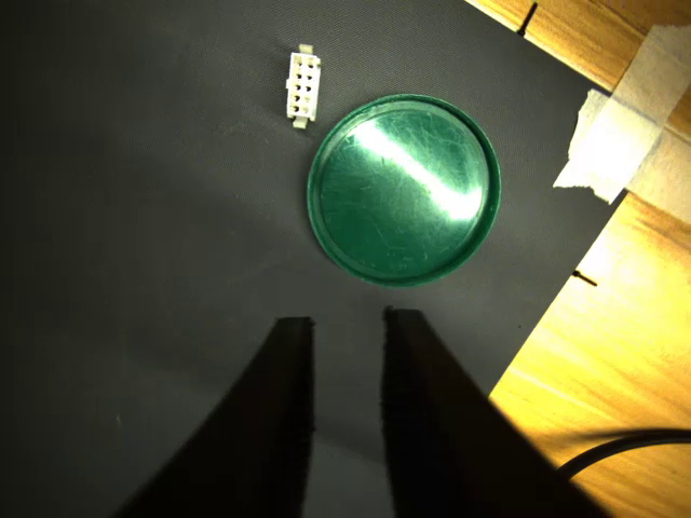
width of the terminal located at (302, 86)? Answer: Approximately 1.2 cm.
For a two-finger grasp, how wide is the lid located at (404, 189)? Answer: It measures about 7.6 cm.
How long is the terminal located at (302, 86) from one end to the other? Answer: I make the terminal located at (302, 86) about 3.0 cm.
